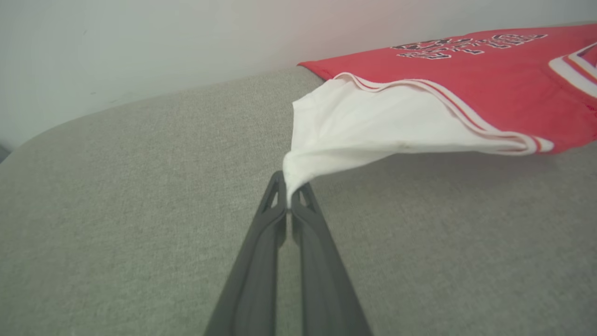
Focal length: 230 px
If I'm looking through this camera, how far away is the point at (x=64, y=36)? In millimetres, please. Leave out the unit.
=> 358
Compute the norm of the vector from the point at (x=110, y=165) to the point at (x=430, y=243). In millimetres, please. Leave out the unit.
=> 275
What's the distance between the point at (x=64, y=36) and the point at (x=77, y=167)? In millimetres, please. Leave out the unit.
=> 309
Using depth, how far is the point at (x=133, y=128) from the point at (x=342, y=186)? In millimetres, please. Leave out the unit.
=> 238
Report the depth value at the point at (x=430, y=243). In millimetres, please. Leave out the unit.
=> 141
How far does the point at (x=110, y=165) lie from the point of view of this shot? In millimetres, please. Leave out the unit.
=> 213
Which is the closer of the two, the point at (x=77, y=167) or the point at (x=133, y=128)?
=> point at (x=77, y=167)
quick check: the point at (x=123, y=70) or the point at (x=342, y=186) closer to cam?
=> point at (x=342, y=186)
